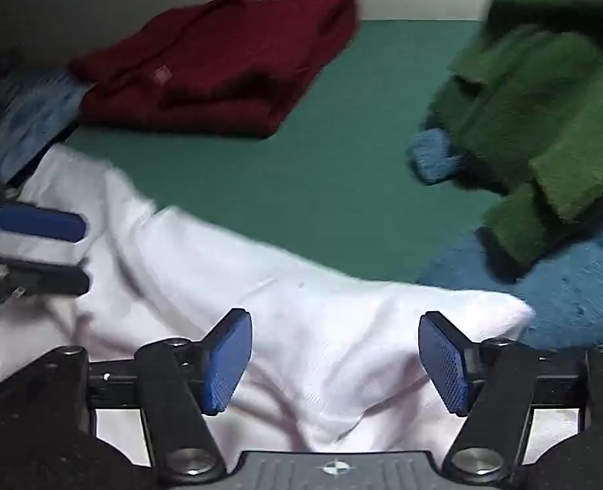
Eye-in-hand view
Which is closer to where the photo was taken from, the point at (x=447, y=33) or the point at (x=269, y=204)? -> The point at (x=269, y=204).
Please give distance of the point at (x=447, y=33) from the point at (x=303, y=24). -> Approx. 14.3 cm.
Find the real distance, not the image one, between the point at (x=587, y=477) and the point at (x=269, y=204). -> Approx. 29.9 cm.
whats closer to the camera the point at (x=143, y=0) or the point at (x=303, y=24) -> The point at (x=303, y=24).
